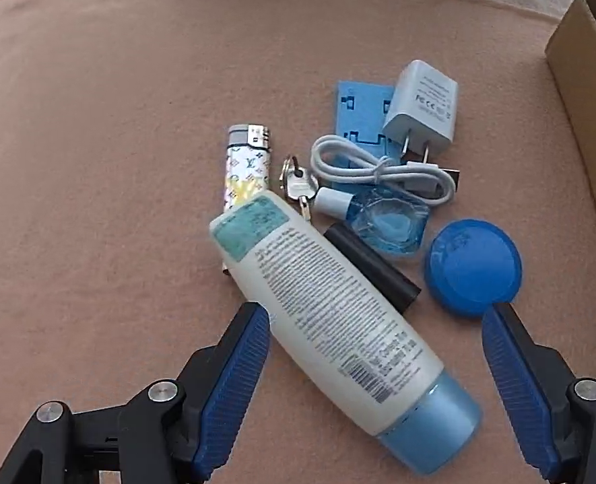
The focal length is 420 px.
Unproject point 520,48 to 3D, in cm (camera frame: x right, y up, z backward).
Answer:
(16.3, 14.4, -25.1)

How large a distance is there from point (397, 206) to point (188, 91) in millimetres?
144

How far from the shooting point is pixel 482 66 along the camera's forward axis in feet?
0.797

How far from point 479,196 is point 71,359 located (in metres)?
0.230

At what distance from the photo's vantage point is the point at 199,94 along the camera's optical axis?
234 mm

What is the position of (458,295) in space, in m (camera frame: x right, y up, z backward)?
(0.071, -0.025, -0.175)

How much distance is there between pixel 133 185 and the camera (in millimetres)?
213

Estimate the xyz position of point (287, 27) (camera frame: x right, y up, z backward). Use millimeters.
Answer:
(-12, 144, -255)

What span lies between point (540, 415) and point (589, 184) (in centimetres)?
20.7

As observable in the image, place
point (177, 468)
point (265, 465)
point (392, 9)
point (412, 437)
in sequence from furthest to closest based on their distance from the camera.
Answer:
point (392, 9) > point (265, 465) > point (412, 437) > point (177, 468)

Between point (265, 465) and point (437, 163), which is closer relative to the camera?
point (265, 465)

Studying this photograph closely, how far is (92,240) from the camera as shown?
7.96 inches

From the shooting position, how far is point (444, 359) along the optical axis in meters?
0.178

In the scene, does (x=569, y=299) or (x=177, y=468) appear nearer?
(x=177, y=468)

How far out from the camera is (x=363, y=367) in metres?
0.150

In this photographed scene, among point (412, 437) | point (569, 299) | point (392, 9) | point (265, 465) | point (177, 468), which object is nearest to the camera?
point (177, 468)

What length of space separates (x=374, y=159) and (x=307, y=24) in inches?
5.00

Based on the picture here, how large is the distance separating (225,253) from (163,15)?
0.206 meters

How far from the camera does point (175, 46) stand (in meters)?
0.251

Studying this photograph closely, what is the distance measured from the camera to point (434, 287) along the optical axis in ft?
0.593

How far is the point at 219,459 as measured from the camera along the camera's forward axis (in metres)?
0.078

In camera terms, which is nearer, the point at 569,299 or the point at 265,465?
the point at 265,465
